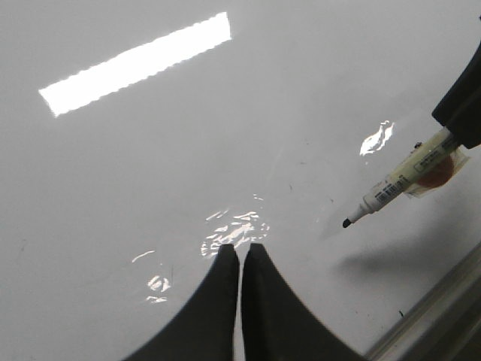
In the photo, the slim white cylindrical marker pen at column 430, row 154 is found to the right of the gripper.
The axial distance from the jaws to the slim white cylindrical marker pen is 120 mm.
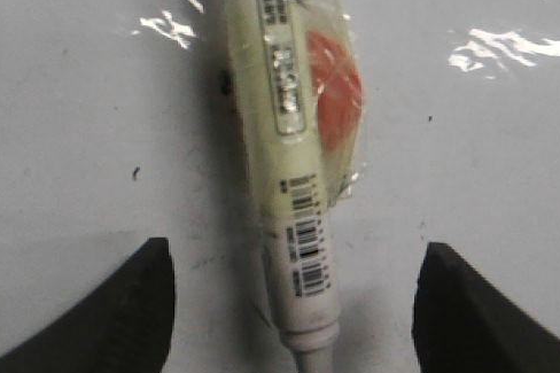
The axial distance from the jaws to the slim white cylindrical marker pen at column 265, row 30 is 10 mm.
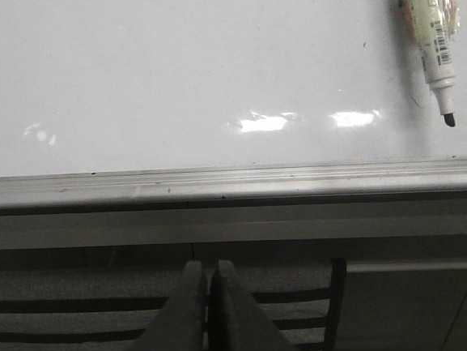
The axial distance from the jaws to the slim white cylindrical marker pen is 127 mm.
